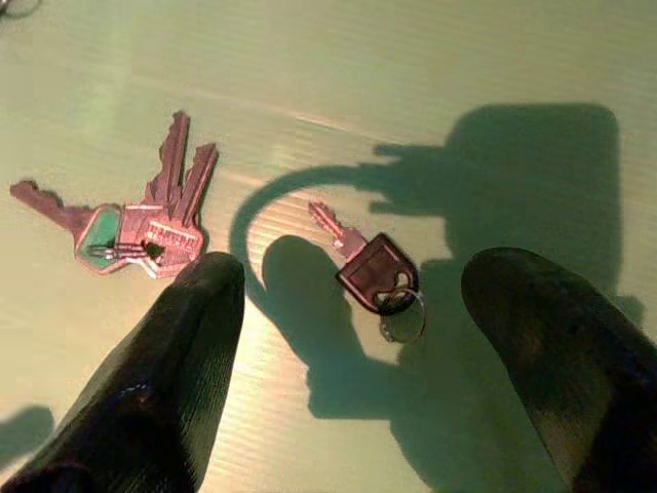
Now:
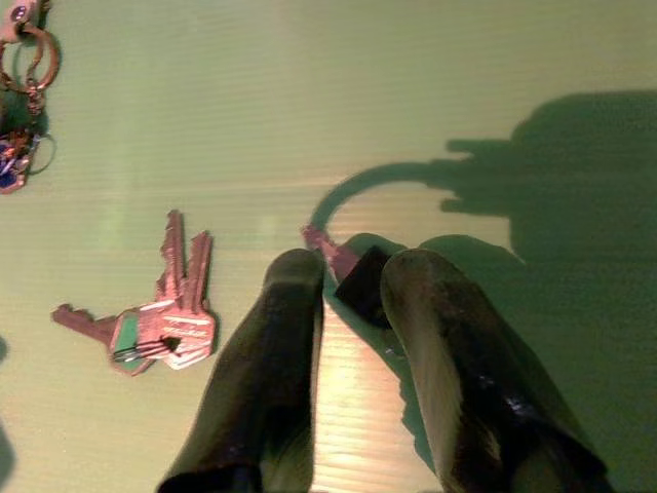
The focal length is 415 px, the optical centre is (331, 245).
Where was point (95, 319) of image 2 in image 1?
[65, 206]
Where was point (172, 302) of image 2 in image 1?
[162, 208]
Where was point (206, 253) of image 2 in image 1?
[209, 167]
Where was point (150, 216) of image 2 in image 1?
[151, 109]
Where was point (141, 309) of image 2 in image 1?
[123, 207]
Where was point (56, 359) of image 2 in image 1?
[11, 238]
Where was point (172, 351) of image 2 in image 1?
[153, 259]
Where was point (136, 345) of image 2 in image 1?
[111, 244]
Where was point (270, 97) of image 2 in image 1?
[315, 18]
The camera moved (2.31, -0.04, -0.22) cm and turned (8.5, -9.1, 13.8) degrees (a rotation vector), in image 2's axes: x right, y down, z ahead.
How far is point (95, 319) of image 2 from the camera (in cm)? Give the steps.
Same point in image 1: (65, 206)
Lens distortion: small
With the camera's turn undone = (65, 206) rotated by (-8.5, 9.1, -13.8) degrees = (154, 320)
Parallax in x = 154 - 95 = 59 px
Pixels from centre = 154 - 331 = -177 px
Depth = (focal length × move right - pixels from centre × move ahead) / parallax = (415 × 2.31 - (-177) × (-0.22)) / 59 = (958.65 - 38.94) / 59 = 919.71 / 59 = 15.6 cm
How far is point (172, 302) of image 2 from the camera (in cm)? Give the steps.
Same point in image 1: (162, 208)
Lens distortion: small
With the camera's turn undone = (162, 208) rotated by (-8.5, 9.1, -13.8) degrees = (237, 301)
Parallax in x = 237 - 172 = 65 px
Pixels from centre = 237 - 331 = -94 px
Depth = (focal length × move right - pixels from centre × move ahead) / parallax = (415 × 2.31 - (-94) × (-0.22)) / 65 = (958.65 - 20.68) / 65 = 937.97 / 65 = 14.4 cm
